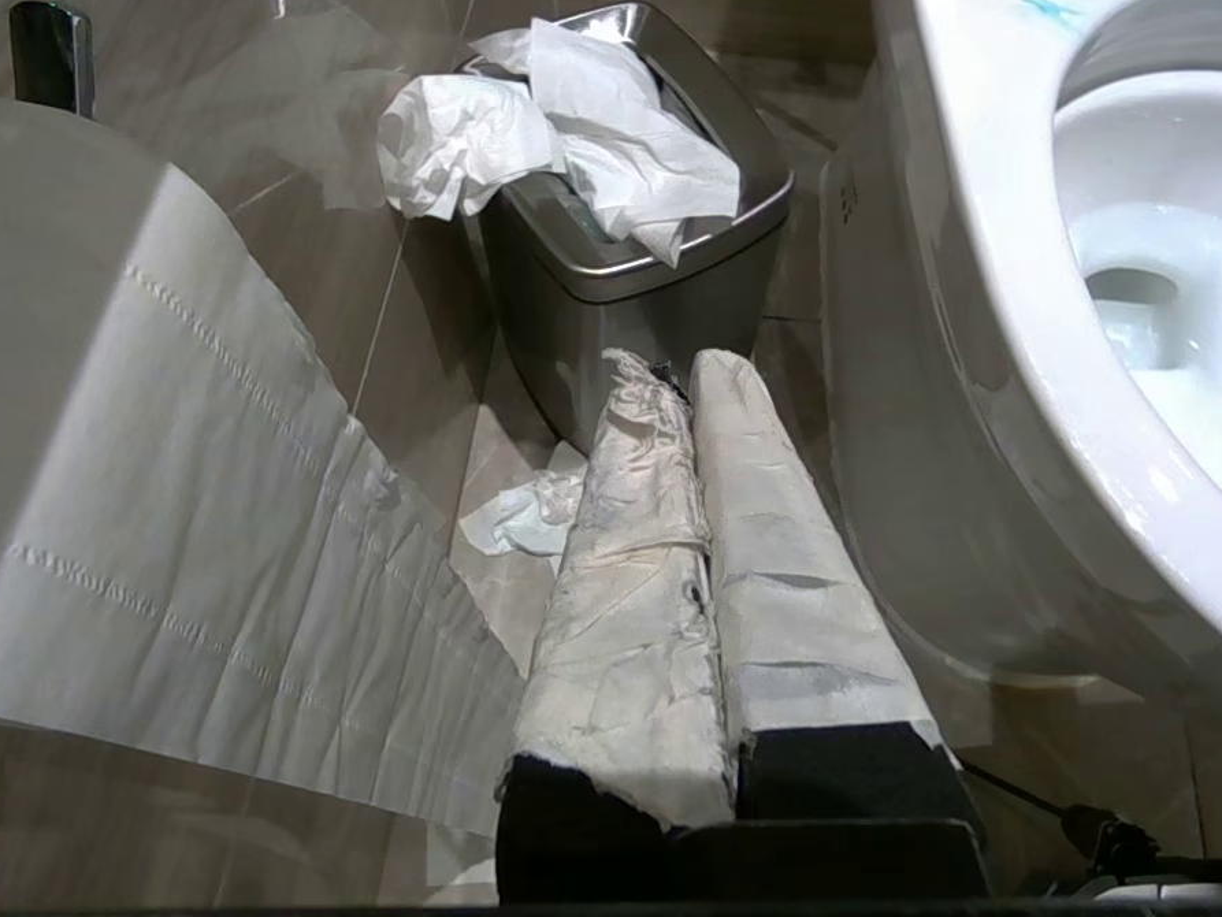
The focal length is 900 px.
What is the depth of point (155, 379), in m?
0.160
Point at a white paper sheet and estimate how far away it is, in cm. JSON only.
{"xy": [78, 528], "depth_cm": 14.5}
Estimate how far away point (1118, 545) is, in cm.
33.7
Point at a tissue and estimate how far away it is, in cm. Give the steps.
Position in the image: (467, 134)
Edges: (428, 76), (487, 197)
Size in the image = √((487 - 428)² + (197 - 76)²) = 135 px
True size ≈ 8.7 cm
Depth = focal length · true size / size in the image = 900 · 8.7 / 135 = 58.0 cm
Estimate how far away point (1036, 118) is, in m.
0.421
